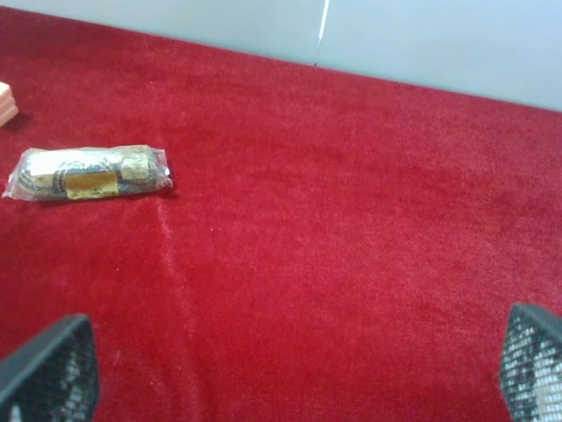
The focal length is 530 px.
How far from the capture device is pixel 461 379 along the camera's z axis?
0.403 m

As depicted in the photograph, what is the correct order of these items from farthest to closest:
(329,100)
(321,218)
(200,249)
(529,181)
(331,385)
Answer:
(329,100) → (529,181) → (321,218) → (200,249) → (331,385)

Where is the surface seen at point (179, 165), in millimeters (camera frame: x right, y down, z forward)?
(-100, -44, 518)

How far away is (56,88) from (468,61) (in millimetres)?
472

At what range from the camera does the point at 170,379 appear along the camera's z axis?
378mm

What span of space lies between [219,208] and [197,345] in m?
0.136

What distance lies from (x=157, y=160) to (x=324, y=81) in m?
0.246

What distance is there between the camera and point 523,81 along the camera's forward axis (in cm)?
66.0

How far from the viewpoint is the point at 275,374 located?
38.9 cm

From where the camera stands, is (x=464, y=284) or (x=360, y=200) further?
(x=360, y=200)

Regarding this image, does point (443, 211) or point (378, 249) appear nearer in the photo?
point (378, 249)

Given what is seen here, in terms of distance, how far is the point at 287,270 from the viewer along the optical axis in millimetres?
451

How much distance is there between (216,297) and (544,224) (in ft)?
1.083

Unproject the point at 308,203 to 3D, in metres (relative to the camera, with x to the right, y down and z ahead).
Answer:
(0.024, -0.008, 0.505)

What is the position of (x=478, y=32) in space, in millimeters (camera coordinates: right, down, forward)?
(226, -208, 626)

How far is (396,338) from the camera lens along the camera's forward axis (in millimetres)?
419

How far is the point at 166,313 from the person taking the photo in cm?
41.1

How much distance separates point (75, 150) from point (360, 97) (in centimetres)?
32.4

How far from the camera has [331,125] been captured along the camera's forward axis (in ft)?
1.924

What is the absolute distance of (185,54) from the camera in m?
0.639

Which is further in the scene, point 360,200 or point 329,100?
point 329,100

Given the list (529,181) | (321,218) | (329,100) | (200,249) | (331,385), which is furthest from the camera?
(329,100)

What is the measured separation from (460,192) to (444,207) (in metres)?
0.032
